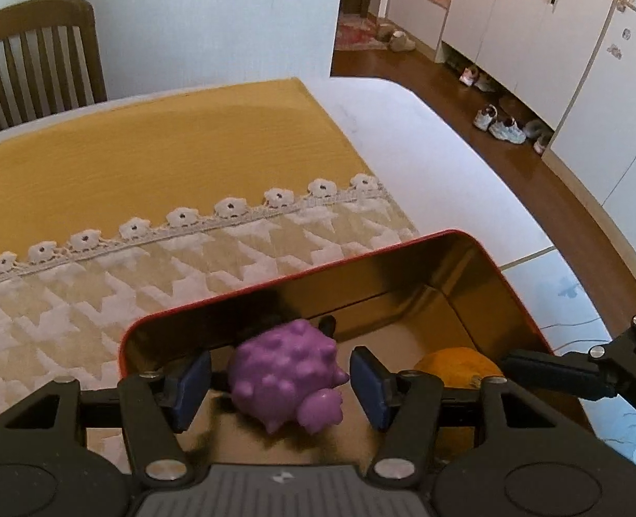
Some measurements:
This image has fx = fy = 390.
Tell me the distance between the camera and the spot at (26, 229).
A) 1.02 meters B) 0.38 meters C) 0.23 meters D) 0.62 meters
C
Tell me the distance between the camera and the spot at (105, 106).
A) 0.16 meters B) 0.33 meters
B
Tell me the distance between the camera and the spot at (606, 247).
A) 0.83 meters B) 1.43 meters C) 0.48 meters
B
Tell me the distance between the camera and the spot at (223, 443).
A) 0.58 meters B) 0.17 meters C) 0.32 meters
B
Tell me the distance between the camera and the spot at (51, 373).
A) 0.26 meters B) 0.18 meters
B
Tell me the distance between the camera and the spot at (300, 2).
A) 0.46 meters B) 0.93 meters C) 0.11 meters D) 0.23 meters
B
